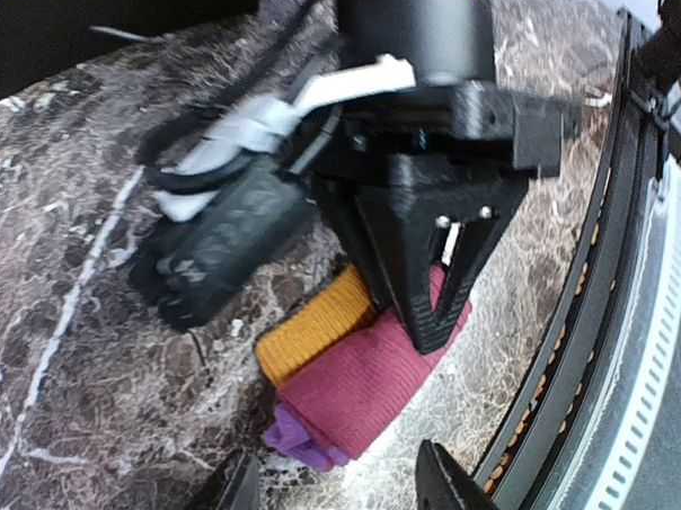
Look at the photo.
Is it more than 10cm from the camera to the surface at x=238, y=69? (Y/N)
Y
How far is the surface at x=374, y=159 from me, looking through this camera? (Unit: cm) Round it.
Around 11cm.
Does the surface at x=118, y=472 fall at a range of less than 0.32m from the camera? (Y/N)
Y
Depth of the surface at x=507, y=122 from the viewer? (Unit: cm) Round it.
8cm.
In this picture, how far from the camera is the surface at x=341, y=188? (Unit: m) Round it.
Approximately 0.13m.
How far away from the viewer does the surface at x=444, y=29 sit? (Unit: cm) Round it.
It's about 10cm away.
